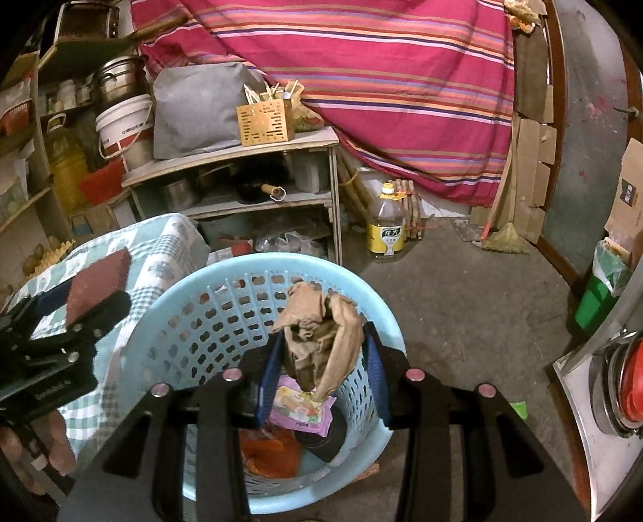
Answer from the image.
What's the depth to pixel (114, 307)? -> 0.112 meters
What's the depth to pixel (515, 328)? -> 0.710 meters
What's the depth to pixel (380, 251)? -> 1.026 meters
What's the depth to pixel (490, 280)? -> 0.915 meters
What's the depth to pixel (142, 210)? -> 0.735 meters
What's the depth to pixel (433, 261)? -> 1.047 meters
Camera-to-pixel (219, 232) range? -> 0.985 meters
